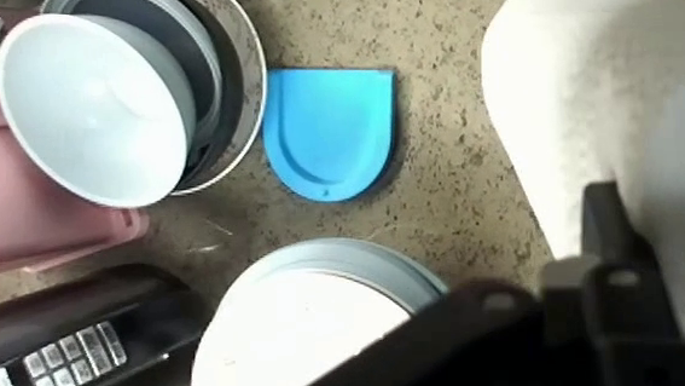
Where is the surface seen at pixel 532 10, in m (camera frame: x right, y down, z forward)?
(0.052, -0.050, 0.236)

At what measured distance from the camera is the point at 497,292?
0.120 m

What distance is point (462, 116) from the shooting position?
0.655 meters

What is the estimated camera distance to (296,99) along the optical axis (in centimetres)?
70.7

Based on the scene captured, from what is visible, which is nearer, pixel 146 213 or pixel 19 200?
pixel 19 200

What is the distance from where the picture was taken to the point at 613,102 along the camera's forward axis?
174 millimetres

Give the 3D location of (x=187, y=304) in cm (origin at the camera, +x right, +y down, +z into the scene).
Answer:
(-10.5, 7.7, 65.3)

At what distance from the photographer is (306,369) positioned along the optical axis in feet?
1.894

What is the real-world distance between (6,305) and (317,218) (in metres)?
0.223

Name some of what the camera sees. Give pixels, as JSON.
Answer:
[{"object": "roll", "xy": [598, 38]}]

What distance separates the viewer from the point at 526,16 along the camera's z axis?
237mm

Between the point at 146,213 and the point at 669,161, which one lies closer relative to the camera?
the point at 669,161

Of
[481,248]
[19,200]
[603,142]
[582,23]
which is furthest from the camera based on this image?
[19,200]

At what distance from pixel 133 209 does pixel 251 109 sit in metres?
0.150

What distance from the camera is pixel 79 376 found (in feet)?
1.841

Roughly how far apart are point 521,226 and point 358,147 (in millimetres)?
140

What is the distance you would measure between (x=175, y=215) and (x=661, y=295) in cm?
67.5

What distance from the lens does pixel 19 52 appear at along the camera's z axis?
0.660 m
